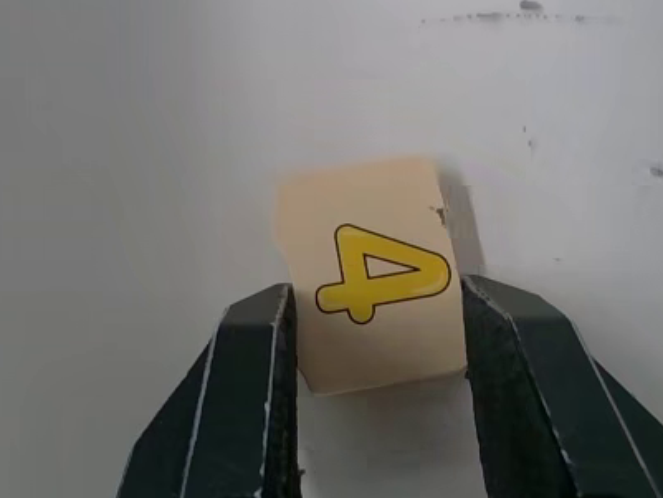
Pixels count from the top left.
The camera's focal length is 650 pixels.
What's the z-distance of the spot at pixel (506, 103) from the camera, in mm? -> 116
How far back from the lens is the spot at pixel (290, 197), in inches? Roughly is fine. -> 4
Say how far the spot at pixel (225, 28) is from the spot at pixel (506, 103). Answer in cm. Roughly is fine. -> 5
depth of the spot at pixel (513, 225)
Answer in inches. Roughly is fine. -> 4
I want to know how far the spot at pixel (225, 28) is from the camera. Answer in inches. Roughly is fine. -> 5
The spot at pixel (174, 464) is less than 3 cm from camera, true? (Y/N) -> N
